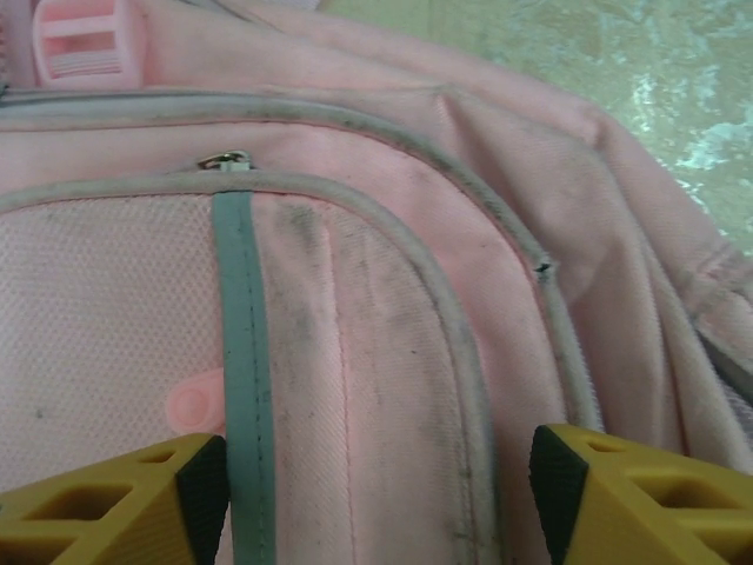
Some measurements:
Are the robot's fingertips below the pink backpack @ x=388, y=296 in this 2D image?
yes
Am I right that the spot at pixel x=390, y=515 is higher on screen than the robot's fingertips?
no
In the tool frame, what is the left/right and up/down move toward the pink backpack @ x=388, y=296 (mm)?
right by 1 / up by 24
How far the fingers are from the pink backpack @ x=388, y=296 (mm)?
33
